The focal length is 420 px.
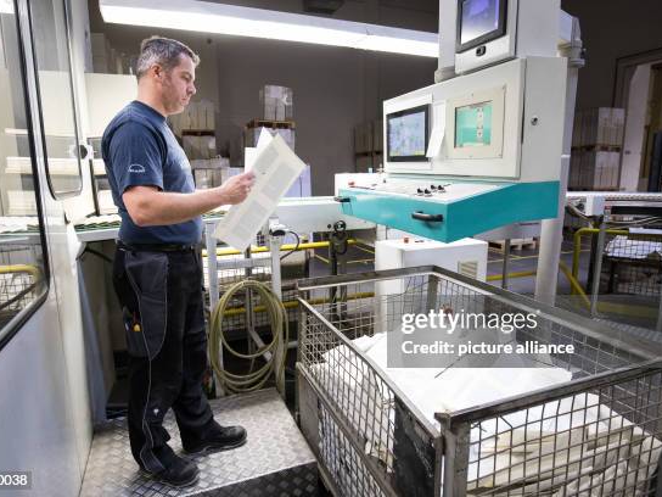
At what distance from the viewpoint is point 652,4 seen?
7106 mm

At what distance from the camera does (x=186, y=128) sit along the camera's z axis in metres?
6.00

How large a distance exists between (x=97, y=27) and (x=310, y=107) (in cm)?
383

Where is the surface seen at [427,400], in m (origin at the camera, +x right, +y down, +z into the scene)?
(0.32, 0.50, 1.42)

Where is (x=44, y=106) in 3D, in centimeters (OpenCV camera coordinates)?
(-110, -54, 159)

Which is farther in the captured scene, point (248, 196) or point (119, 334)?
point (119, 334)

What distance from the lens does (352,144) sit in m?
8.91

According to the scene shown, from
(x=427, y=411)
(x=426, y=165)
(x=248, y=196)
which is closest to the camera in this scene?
(x=427, y=411)

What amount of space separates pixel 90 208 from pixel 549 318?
2643 mm

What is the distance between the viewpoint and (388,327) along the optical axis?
2090 millimetres

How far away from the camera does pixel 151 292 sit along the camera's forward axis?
1.55 metres

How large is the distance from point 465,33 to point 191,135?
16.7 feet

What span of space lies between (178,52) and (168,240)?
2.26 ft

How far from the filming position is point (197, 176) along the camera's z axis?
232 inches

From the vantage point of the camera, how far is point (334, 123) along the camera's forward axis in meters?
8.68

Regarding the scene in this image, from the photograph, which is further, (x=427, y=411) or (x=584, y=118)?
(x=584, y=118)

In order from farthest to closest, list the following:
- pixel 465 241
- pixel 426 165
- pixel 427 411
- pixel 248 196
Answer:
pixel 465 241 > pixel 426 165 > pixel 248 196 > pixel 427 411

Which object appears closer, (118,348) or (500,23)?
(500,23)

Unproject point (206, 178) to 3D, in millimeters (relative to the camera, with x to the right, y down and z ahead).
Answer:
(-1764, -989, 5932)

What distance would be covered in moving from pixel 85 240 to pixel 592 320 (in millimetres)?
2191

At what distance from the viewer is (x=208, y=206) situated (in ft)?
4.87

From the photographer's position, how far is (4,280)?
40.2 inches

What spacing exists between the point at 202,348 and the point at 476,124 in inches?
58.5
